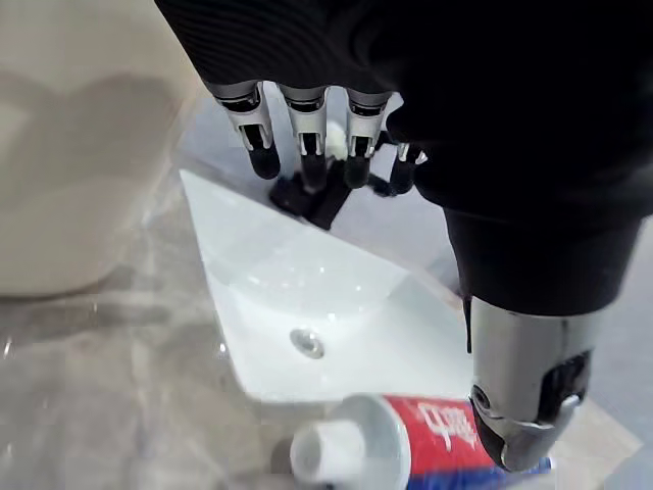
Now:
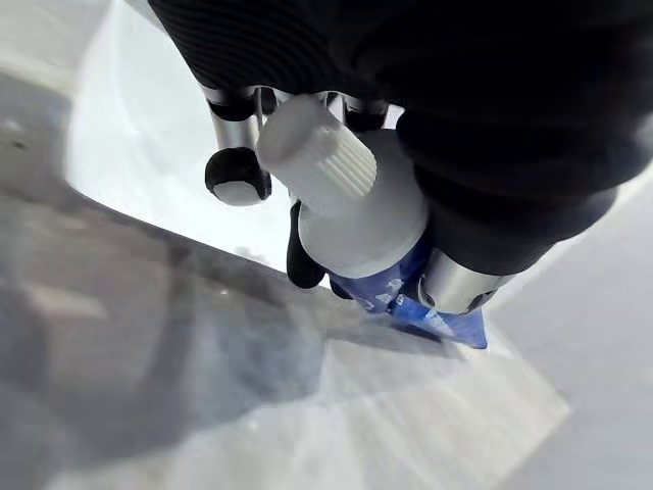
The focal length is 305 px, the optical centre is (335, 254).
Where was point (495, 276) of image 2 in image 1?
on the gripper
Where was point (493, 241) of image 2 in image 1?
on the gripper
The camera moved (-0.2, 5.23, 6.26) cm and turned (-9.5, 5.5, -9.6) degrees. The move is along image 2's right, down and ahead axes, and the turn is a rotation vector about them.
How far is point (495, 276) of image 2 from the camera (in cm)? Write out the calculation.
In image 1: it moves with the camera, so can't triangulate
Depth by eye ~ 8.7 cm
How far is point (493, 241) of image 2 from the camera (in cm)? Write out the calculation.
In image 1: it moves with the camera, so can't triangulate
Depth by eye ~ 6.9 cm
